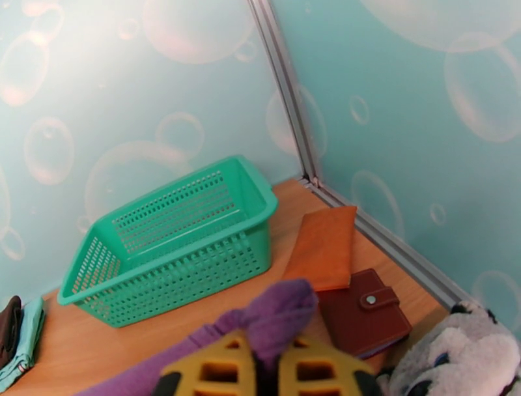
Q1. In which direction, left or right, would the green basket seen at column 150, row 277 travel across the frame if it were brought toward the middle?
A1. right

Q2. If the image were rotated by two quarter turns, would the green basket seen at column 150, row 277 sit on the left or right?
A2. right

